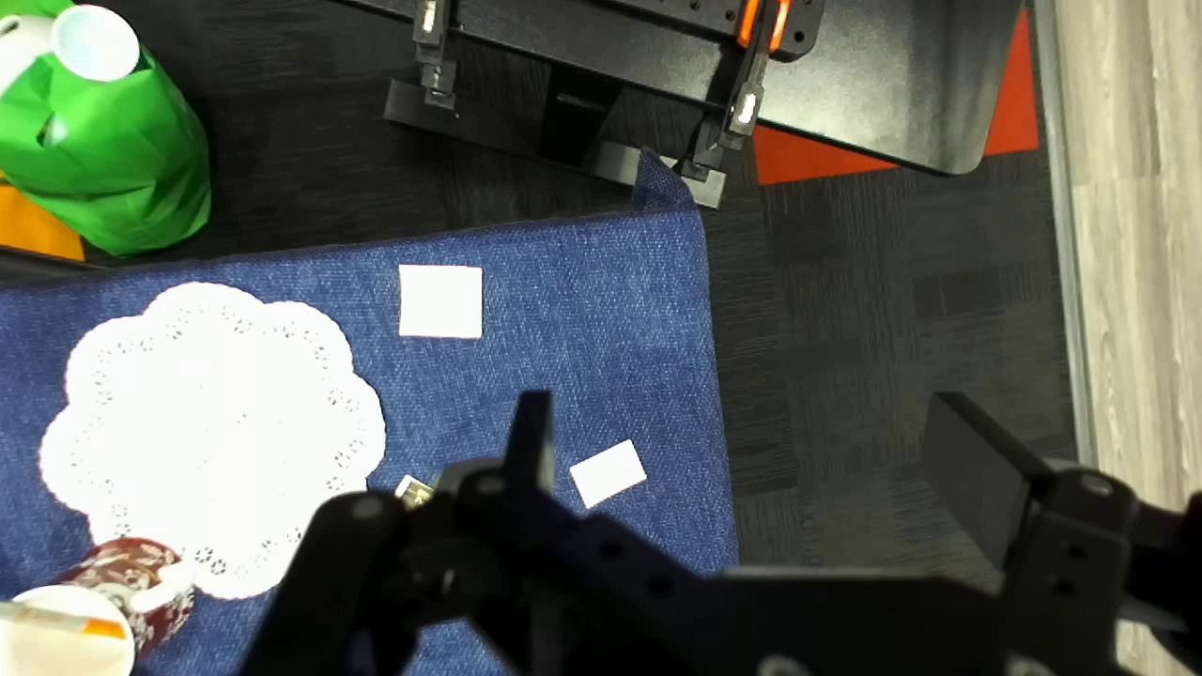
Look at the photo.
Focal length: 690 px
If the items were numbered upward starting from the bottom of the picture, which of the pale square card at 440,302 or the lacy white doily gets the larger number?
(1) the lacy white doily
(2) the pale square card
(2)
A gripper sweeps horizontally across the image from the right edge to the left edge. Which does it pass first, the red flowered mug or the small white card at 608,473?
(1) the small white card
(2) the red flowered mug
(1)
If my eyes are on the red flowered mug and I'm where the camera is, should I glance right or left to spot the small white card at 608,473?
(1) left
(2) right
(2)
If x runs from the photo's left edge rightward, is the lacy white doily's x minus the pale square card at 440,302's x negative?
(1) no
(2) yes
(2)
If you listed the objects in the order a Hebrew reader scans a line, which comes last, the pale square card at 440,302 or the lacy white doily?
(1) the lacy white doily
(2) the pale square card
(1)
